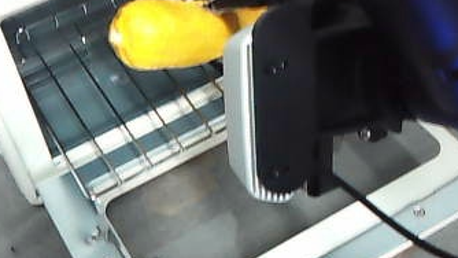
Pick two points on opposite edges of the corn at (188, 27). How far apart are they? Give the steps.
Actual size ~ 3.5 cm
Edge pixels: (188, 0), (188, 67)
Size in the image = 67 - 0 = 67 px
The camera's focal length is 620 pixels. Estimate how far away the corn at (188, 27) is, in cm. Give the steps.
Distance from the camera = focal length * actual size / size in the image = 620 * 3.5 / 67 = 32.4 cm
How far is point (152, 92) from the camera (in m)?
0.45
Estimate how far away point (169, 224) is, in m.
0.45
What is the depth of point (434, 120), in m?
0.24
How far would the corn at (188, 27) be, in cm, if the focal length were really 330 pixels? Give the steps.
Distance from the camera = focal length * actual size / size in the image = 330 * 3.5 / 67 = 17.2 cm
